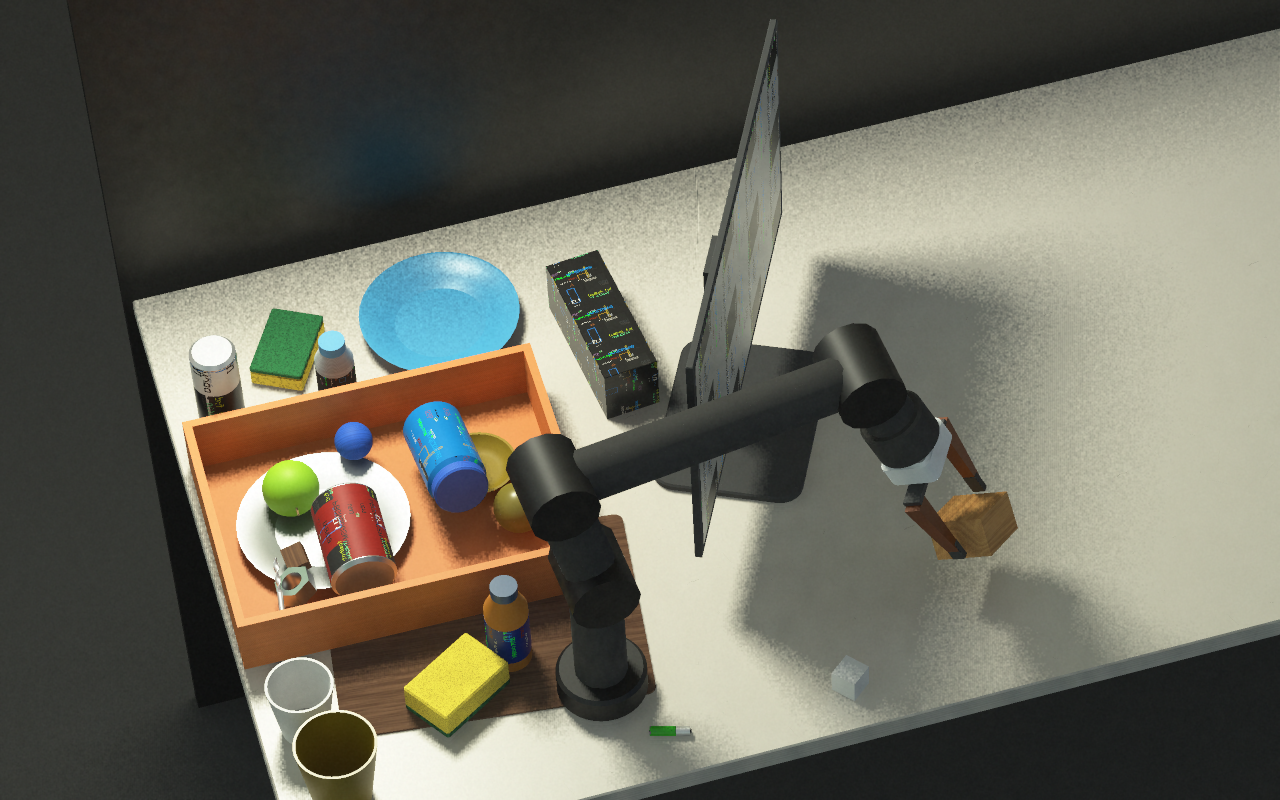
Estimate the actual length of the sponge at column 456, row 685. Answer in feet.
0.3
how wide the plate at column 438, row 310 is (feet)?
0.6
Would you say the sponge at column 456, row 685 is wider than 0.58 ft?
nope
What's the z-distance of the sponge at column 456, row 685 from the camera (feet)?
16.9
